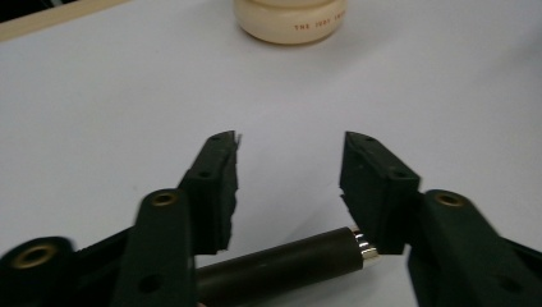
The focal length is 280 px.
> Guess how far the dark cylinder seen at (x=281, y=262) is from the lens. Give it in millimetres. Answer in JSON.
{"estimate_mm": 111}
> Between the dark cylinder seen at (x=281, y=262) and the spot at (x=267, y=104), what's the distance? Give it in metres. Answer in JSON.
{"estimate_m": 0.11}
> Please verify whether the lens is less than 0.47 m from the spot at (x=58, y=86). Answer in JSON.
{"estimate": true}
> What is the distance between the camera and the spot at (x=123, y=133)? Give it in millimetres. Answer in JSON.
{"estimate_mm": 176}
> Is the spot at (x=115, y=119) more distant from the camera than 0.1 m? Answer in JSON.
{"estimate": true}
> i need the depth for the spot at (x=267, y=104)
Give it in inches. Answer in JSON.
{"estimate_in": 8}
